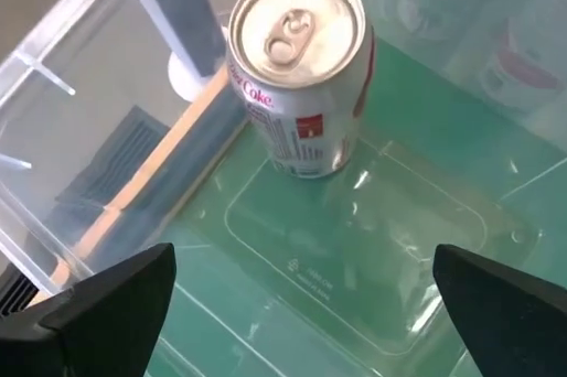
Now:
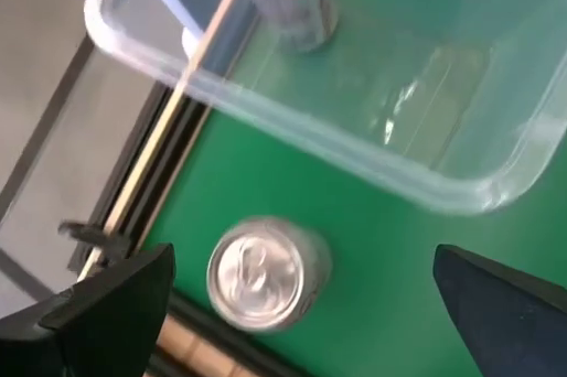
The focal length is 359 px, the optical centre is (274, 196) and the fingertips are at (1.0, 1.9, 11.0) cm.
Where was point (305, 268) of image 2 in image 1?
out of view
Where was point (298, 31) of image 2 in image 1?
[300, 165]
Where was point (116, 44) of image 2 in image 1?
out of view
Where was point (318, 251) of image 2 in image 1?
out of view
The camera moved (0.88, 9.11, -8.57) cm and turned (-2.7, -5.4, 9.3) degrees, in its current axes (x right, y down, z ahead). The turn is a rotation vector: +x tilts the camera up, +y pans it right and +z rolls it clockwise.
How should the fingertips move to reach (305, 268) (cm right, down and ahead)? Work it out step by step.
Same point in image 1: out of view, so can't triangulate
Estimated depth ≈ 19.6 cm
Right of the camera = (x - centre x) · depth / focal length = (305 - 274) · 19.6 / 359 = 1.7 cm
Down from the camera = (y - centre y) · depth / focal length = (268 - 196) · 19.6 / 359 = 3.9 cm
From the fingertips = (right, down, depth) - fingertips = (1.7, 3.9, 19.6) - (1.0, 1.9, 11.0) = (0.7, 2.0, 8.6) cm
Between the fingers? no
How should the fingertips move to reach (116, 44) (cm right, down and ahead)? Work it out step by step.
Same point in image 1: out of view, so can't triangulate
Estimated depth ≈ 21.2 cm
Right of the camera ≈ -9.5 cm
Down from the camera ≈ -9.1 cm
From the fingertips = (right, down, depth) - fingertips = (-9.5, -9.1, 21.2) - (1.0, 1.9, 11.0) = (-10.5, -11.0, 10.2) cm
Between the fingers? no
